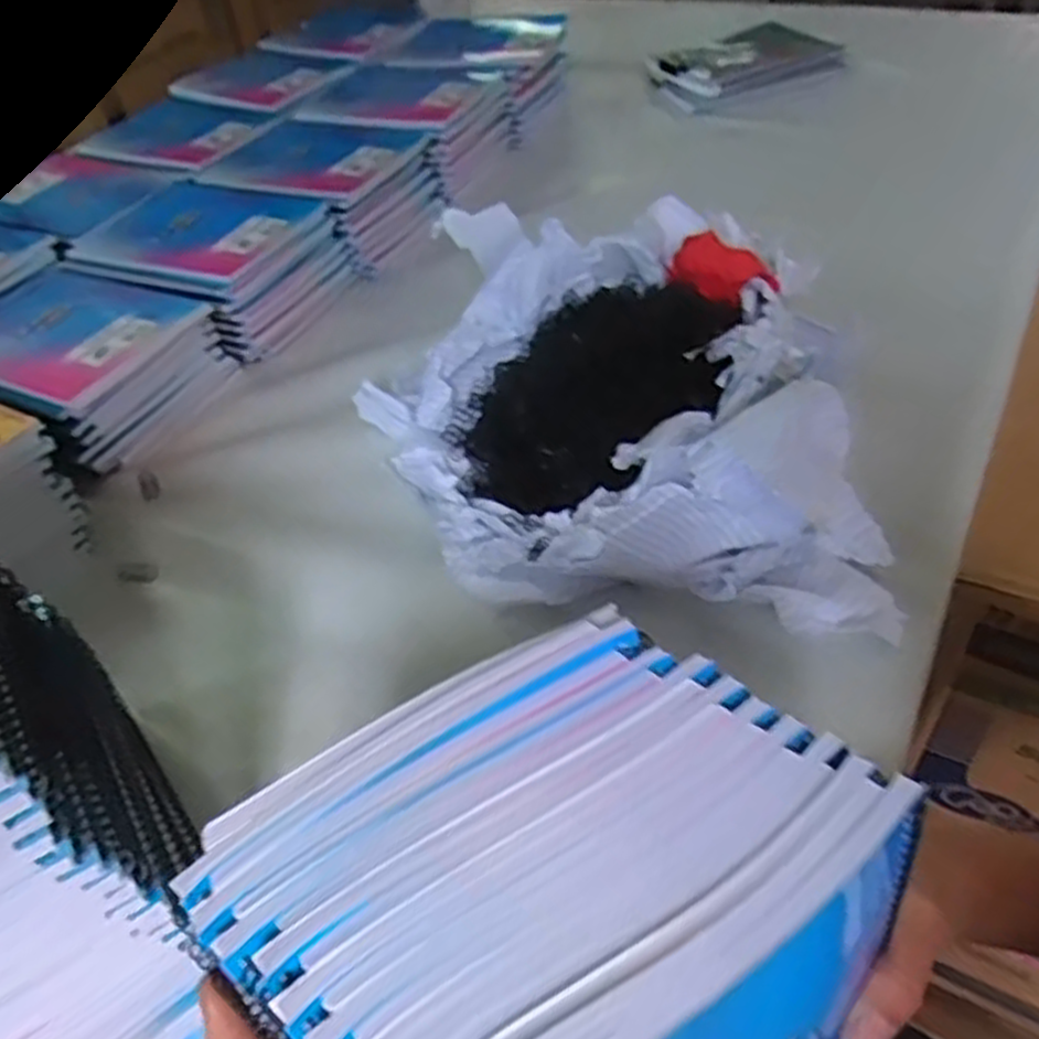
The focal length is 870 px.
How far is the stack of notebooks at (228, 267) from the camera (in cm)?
83.7
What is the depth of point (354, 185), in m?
0.892
